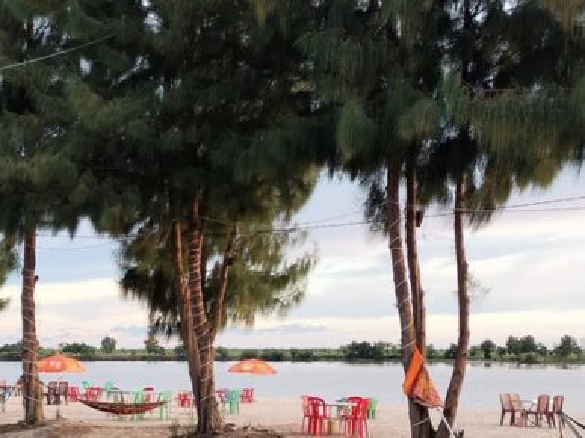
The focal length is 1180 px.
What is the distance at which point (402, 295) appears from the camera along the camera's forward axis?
16696 millimetres

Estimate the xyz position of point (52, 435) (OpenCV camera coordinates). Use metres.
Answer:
(-4.55, 4.10, 22.30)

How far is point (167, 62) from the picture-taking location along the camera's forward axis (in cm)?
1884

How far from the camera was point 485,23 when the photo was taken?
15.6 m

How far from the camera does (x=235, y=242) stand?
23.5 meters

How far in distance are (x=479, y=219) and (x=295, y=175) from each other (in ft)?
9.23

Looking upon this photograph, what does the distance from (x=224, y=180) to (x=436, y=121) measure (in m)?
5.38

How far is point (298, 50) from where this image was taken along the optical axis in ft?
56.2

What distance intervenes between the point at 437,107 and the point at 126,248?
11006mm

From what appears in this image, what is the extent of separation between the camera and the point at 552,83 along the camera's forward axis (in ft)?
45.5

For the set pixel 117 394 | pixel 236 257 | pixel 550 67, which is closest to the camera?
pixel 550 67

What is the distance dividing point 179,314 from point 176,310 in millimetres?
1982

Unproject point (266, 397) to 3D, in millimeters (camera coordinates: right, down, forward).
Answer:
(-1268, 8715, 57699)

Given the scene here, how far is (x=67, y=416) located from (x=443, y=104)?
23.7 metres

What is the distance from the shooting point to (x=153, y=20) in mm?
19124

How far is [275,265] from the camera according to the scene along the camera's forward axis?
24.4 meters

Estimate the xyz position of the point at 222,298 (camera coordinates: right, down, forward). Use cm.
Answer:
(-141, 160, 2386)

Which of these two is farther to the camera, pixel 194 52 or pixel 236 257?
pixel 236 257

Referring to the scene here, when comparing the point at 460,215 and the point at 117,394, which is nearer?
the point at 460,215

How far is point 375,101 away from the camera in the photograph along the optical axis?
15464 mm

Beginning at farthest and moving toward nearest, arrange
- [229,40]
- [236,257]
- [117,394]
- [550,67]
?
[117,394] > [236,257] > [229,40] > [550,67]

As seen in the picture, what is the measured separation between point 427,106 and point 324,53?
196cm
